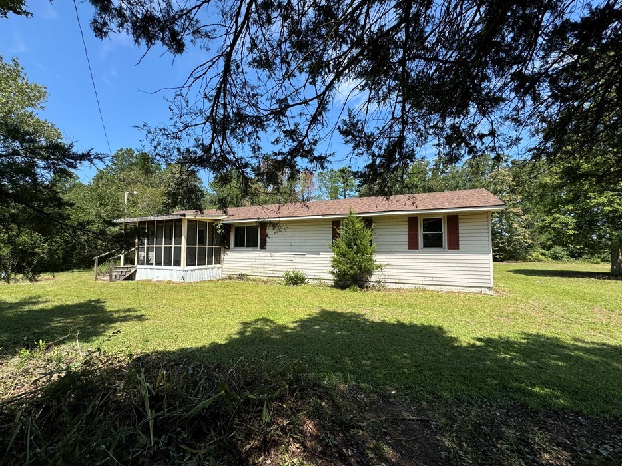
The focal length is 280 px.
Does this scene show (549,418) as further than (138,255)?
No

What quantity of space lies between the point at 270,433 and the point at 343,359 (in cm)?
222

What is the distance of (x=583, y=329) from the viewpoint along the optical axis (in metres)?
5.82

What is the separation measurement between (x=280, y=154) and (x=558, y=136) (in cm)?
307

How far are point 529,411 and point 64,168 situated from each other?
19.1 ft

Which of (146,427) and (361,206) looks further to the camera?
(361,206)

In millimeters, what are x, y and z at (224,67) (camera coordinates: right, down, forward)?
(-971, -1848, 3089)

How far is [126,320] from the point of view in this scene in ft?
19.5

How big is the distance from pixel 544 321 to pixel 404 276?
185 inches

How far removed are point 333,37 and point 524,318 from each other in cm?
710

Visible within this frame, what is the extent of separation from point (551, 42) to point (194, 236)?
13.2 metres

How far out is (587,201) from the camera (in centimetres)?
1308

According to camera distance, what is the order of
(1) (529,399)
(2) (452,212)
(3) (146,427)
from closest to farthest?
(3) (146,427) → (1) (529,399) → (2) (452,212)

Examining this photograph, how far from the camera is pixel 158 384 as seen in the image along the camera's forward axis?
2.13m

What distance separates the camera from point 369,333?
5.33 meters

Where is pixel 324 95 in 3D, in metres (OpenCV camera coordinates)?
(0.15, -1.61, 3.28)

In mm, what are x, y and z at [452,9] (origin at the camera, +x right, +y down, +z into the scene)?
(1408, -2233, 2871)

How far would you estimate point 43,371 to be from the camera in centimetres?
242

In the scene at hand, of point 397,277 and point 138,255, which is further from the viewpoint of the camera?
point 138,255

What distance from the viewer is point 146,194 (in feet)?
71.6

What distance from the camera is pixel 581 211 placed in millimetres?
13589

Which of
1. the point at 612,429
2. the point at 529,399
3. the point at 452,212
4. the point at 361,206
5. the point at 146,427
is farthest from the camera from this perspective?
the point at 361,206

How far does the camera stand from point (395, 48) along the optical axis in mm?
3071
